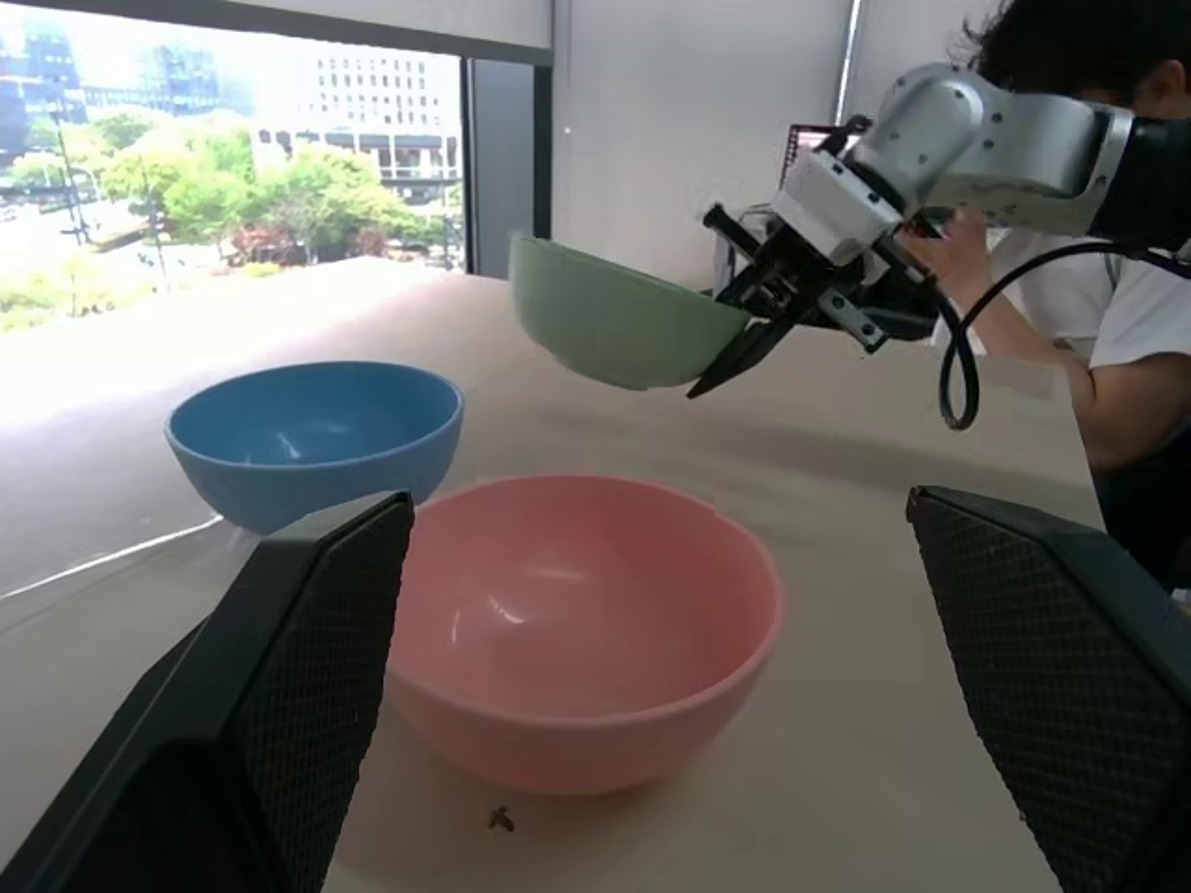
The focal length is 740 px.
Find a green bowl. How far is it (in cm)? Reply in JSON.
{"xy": [607, 315], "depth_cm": 36.5}
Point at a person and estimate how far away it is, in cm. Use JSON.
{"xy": [1115, 315], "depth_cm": 80.8}
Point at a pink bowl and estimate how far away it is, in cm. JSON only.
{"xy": [575, 614], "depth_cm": 30.1}
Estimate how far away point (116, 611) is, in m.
0.32
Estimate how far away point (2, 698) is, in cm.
26.8
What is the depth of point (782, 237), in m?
0.35
